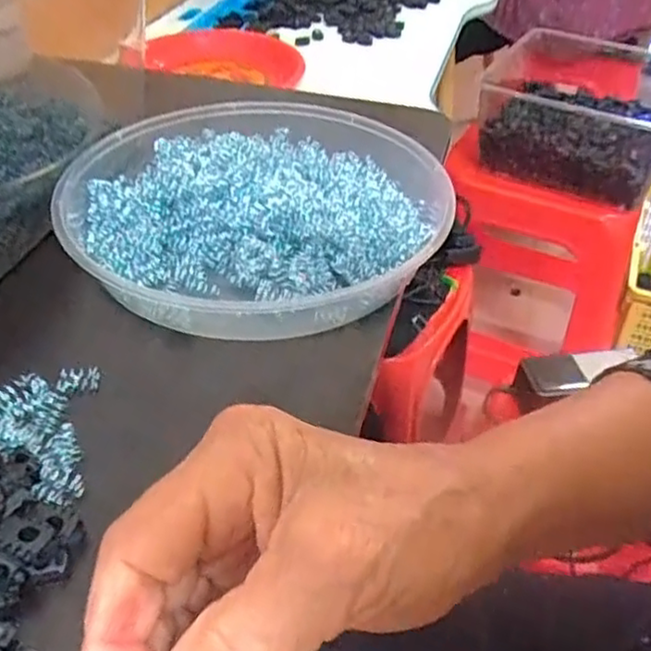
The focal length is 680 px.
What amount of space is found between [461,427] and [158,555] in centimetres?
103.0

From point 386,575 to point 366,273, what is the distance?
0.811 ft

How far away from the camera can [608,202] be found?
102.5cm

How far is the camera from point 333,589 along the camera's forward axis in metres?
0.156

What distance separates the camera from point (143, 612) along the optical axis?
0.170m

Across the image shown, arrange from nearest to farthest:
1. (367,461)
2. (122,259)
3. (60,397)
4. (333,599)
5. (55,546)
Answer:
1. (333,599)
2. (367,461)
3. (55,546)
4. (60,397)
5. (122,259)

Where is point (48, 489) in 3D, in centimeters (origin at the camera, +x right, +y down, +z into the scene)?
(-11.7, 6.9, 28.7)

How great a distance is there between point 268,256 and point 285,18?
0.839m

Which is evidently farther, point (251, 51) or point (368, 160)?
point (251, 51)

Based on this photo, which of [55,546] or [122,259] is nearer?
[55,546]

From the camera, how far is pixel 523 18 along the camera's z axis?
1636 mm

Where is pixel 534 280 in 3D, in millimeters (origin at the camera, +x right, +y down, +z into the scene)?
(461, -99, 1492)

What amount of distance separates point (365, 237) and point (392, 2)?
89.6 centimetres

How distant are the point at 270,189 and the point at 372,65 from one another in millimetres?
732

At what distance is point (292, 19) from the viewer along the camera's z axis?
1.102 meters

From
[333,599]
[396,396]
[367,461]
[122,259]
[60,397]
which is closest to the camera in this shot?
[333,599]

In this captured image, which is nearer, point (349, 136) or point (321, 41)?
point (349, 136)

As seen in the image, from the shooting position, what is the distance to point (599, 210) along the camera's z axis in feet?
3.342

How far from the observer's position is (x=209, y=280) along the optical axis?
0.395 metres

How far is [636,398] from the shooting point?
26.4 cm

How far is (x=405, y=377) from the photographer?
88.1 centimetres

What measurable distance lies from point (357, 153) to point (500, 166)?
63.1 centimetres

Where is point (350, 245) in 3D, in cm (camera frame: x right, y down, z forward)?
(1.5, -4.7, 40.0)
